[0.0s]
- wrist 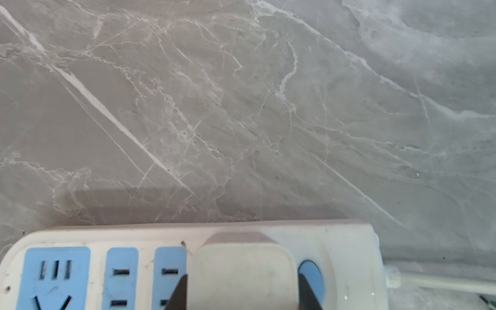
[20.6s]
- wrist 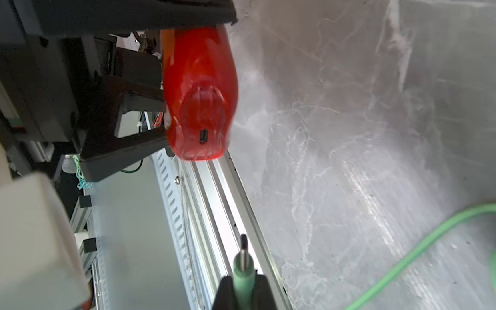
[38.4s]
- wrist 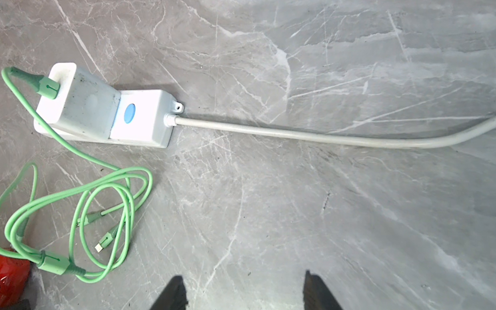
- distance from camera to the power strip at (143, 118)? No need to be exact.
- ~10 inches.
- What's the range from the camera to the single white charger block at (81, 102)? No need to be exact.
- ~9 inches.
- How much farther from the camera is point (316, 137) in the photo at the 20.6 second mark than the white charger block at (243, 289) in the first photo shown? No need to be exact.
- 4 inches.
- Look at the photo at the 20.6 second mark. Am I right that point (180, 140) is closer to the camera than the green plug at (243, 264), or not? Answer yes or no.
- No.
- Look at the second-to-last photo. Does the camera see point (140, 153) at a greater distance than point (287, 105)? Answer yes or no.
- No.
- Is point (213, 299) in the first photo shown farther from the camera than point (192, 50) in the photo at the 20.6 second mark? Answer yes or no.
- No.
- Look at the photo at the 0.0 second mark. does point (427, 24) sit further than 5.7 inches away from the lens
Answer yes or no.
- Yes.
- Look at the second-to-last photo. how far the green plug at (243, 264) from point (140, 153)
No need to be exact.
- ~4 inches.
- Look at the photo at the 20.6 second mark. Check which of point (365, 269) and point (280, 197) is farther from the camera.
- Point (280, 197).
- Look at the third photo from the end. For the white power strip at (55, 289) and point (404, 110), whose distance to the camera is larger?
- Point (404, 110).
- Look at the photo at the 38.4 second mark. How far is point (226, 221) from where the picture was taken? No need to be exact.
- ~9 inches.
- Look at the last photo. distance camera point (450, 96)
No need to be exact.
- ~8 inches.
